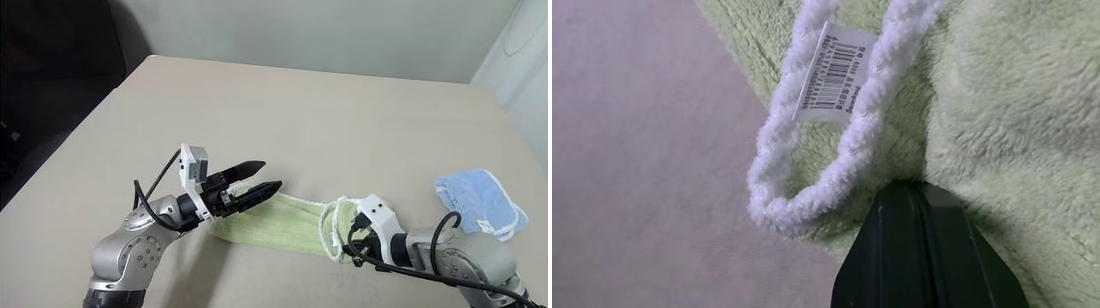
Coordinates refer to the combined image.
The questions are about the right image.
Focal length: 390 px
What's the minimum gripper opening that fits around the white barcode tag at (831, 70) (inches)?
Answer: 0.5
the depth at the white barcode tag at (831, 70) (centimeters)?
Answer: 8.5
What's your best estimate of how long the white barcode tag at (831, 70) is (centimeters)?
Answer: 2.1
